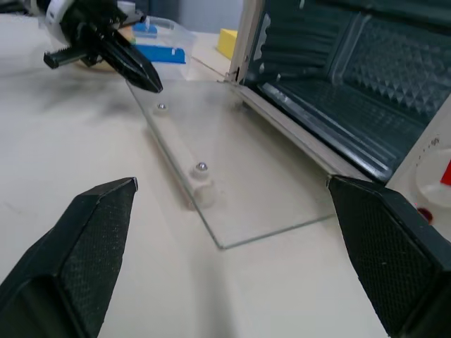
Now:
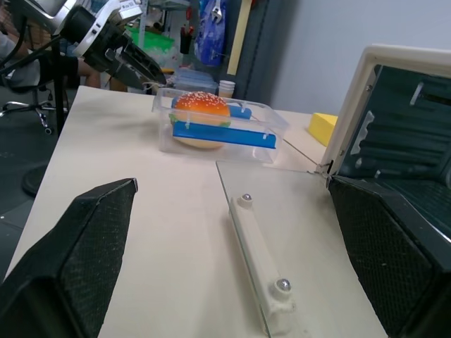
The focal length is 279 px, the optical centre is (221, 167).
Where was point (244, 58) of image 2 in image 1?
out of view
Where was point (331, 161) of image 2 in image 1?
[238, 68]
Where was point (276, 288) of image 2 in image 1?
[195, 170]
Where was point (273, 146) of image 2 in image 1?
[183, 61]
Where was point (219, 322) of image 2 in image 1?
[152, 208]
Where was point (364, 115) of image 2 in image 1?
[262, 19]
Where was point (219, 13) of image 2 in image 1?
out of view
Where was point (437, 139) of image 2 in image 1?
[324, 41]
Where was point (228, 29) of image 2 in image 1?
out of view
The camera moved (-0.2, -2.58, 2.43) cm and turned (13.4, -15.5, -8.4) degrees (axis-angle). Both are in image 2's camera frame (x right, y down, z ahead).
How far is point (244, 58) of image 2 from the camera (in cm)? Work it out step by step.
In image 1: out of view, so can't triangulate
Depth by eye ≈ 106.9 cm
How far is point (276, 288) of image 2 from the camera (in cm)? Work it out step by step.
In image 1: (195, 170)
Lens distortion: small
Corrected for the turn = (195, 170) rotated by (-13.4, 15.5, 8.4) degrees = (266, 239)
Disparity in y = 239 - 288 = -49 px
Pixels from centre = 239 - 167 = 72 px
Depth = (focal length · move down - pixels from centre · move ahead) / disparity = (279 · (-2.58) - 72 · 2.43) / (-49) = (-719.82 - 174.96) / (-49) = -894.78 / (-49) = 18.3 cm
